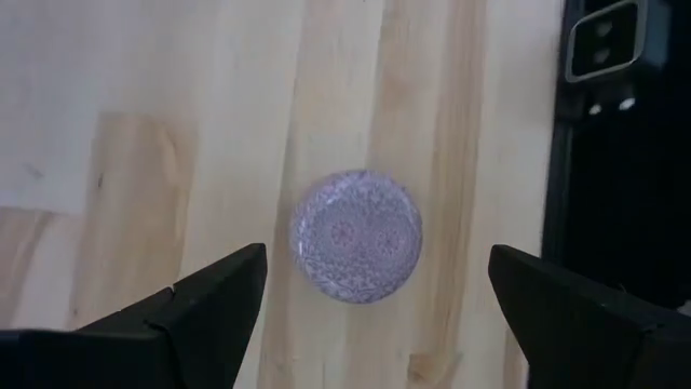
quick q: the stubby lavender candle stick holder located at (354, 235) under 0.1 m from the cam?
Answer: nope
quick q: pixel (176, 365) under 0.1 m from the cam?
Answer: yep
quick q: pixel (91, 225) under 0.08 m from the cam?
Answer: nope
